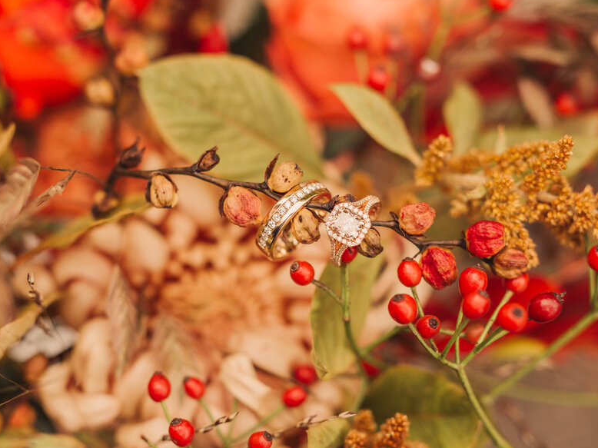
Width-wise, the green leaf seen at (227,114) comes in at 2.9 centimeters.
